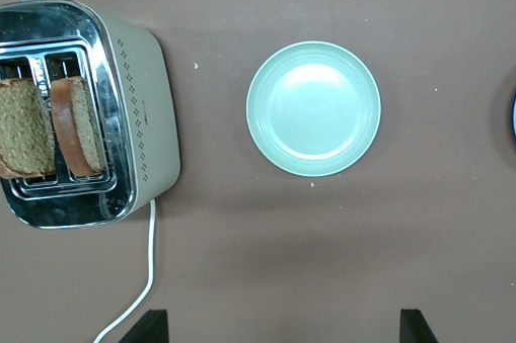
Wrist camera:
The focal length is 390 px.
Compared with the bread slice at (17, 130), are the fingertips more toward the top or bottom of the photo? Bottom.
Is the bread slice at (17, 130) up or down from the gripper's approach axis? Up.
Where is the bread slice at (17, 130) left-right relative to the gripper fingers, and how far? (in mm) Left: 301mm.
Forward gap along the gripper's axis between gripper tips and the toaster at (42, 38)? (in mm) Roughly 260mm.
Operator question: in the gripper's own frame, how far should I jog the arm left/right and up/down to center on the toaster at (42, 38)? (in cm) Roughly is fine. Left: 27cm, up: 18cm.
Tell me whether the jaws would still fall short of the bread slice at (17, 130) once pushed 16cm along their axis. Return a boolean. True
